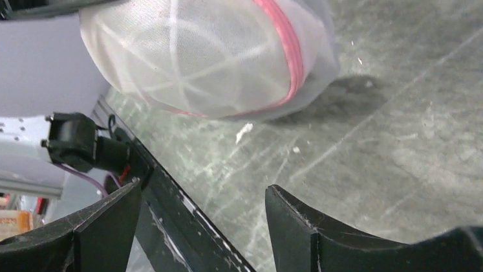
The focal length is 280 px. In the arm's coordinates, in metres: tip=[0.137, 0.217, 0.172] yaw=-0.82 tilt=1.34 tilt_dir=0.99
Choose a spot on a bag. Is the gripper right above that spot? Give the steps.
Bag: pixel (209, 58)
Where the gripper would land: (333, 220)
Offset right in the picture: about -0.003 m
Offset up in the picture: about 0.092 m
Picture right, in the arm's axes = (cos(yaw), sin(yaw)) = (cos(-0.82), sin(-0.82)) = (0.682, -0.731)
Picture up, in the arm's axes = (-sin(yaw), cos(yaw)) = (0.731, 0.682)
Move = offset right * picture right + offset up * picture up = -0.003 * (0.682, -0.731) + 0.092 * (0.731, 0.682) = (0.065, 0.065) m
Target = tip + move = (0.137, 0.217) + (0.065, 0.065) = (0.202, 0.282) m
Distance to move = sqrt(0.065^2 + 0.065^2) = 0.092 m
Lined up (within 0.02 m)? 0.092 >= 0.02, so no
